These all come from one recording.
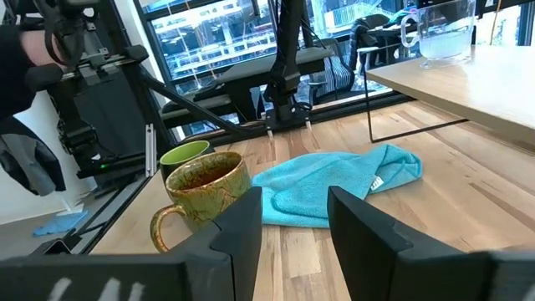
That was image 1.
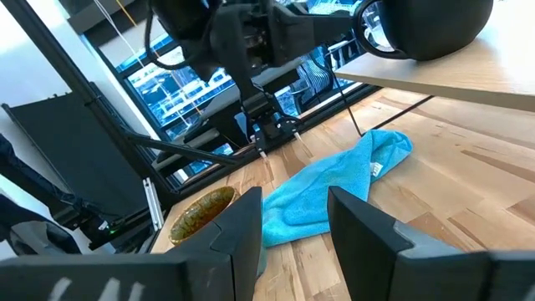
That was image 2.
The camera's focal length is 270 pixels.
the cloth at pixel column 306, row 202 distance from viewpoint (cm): 43
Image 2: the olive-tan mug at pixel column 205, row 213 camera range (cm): 39
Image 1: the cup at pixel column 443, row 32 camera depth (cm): 42
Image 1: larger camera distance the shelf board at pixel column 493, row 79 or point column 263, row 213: point column 263, row 213
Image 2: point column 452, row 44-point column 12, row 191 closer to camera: point column 452, row 44
